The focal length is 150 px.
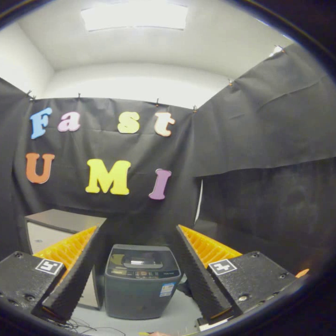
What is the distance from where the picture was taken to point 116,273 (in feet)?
1.701

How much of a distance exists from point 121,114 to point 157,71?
106.6cm

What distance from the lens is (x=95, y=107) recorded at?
1120mm

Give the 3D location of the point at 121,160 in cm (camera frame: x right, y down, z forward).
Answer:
(-36.5, -7.0, 113.7)

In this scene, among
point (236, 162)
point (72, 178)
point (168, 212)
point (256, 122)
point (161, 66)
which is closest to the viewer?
point (256, 122)

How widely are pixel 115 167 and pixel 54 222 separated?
69.0 cm

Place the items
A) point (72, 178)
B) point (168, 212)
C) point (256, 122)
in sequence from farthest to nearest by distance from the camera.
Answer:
1. point (168, 212)
2. point (72, 178)
3. point (256, 122)

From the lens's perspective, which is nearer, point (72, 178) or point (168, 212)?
point (72, 178)

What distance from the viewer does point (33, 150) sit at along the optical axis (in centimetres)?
90.9

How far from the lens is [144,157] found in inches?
46.70

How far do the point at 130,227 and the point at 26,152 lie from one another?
121.7 centimetres

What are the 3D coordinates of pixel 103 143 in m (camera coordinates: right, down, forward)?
(-0.509, -0.235, 1.118)

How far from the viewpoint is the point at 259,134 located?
2.090 feet

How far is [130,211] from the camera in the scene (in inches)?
44.61

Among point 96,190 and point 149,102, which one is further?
point 149,102

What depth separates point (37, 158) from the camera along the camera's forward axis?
918mm

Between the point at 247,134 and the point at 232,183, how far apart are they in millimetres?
362

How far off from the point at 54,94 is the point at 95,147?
50.67 inches

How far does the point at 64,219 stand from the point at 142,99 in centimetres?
129.0

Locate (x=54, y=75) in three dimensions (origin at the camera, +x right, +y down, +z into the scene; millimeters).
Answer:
(-1571, -1642, 1301)

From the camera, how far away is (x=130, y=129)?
119.8 cm

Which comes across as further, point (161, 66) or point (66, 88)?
point (161, 66)

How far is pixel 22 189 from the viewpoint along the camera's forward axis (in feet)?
2.677
